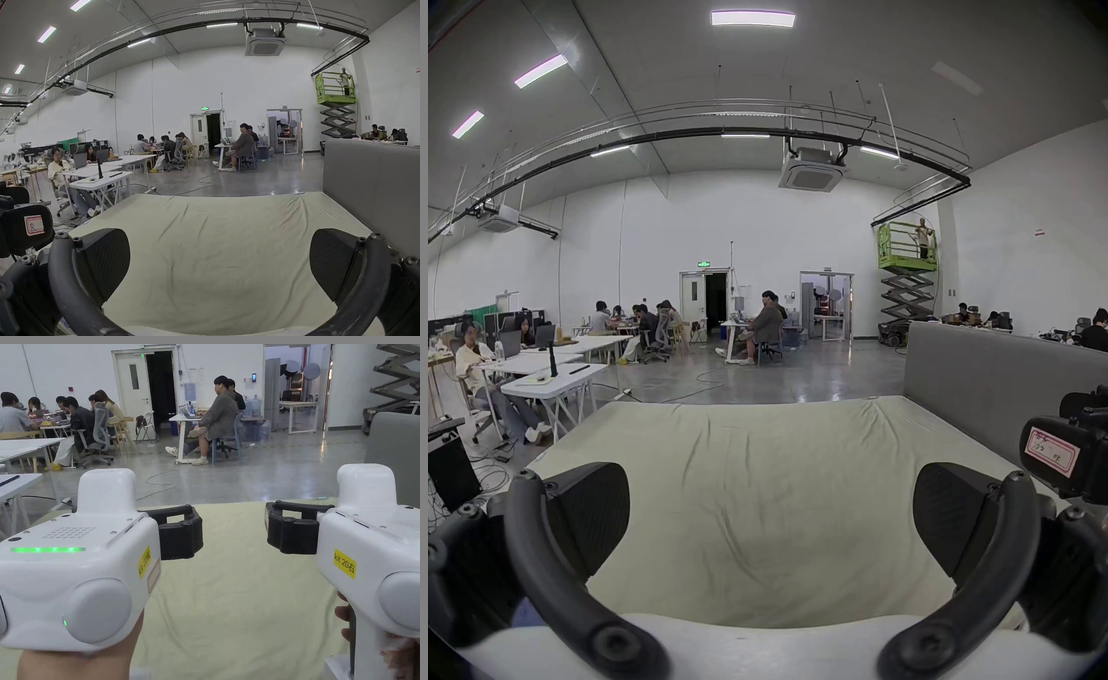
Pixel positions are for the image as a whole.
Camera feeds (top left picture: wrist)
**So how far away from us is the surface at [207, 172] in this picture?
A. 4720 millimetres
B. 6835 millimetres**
A. 4720 millimetres

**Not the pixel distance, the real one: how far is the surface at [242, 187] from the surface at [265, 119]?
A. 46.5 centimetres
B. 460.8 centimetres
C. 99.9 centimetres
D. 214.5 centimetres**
B. 460.8 centimetres

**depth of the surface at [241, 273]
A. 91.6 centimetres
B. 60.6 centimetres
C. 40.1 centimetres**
B. 60.6 centimetres

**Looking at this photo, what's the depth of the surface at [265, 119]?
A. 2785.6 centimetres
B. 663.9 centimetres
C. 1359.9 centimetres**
B. 663.9 centimetres

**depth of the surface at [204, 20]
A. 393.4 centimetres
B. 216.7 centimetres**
A. 393.4 centimetres

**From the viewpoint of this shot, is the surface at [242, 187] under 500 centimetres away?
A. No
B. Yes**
B. Yes

